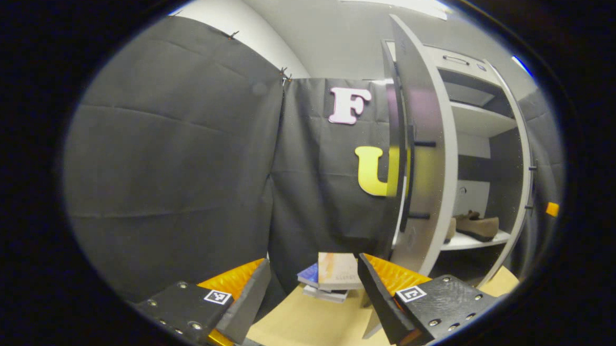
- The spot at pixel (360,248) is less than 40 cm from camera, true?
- no
